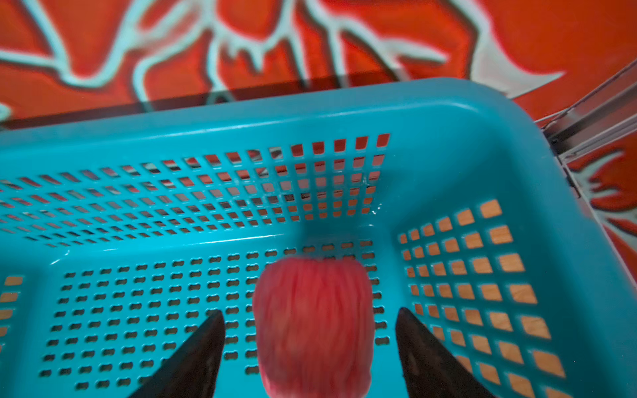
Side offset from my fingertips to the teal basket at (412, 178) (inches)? 2.4 inches to the right
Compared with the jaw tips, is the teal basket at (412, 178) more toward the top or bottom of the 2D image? top
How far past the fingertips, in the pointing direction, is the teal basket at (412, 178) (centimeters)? 6.3 centimeters
